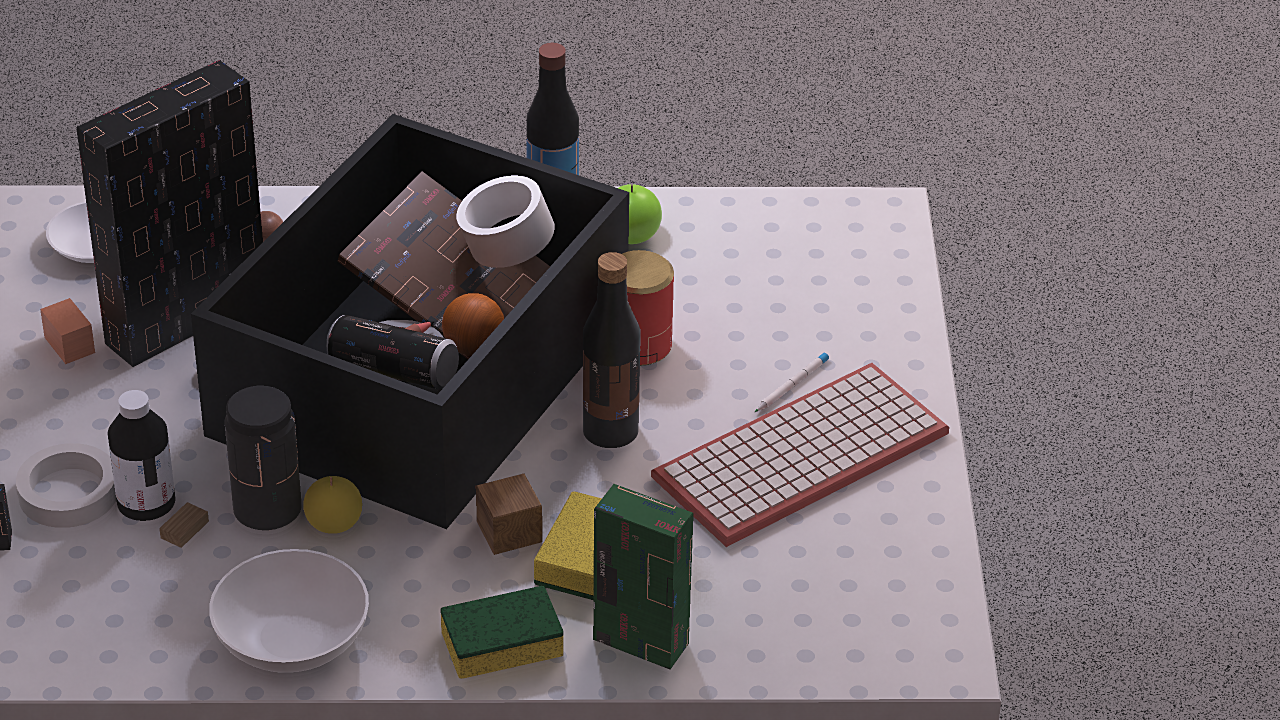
What's the camera depth reading for the ball seen at (470, 321)?

3.16m

how far away is the box seen at (169, 205) from the camera in this shot

3.20m

Need the closer of the bottle seen at (141, 459) and the point at (752, 173) to the camera.

the bottle seen at (141, 459)

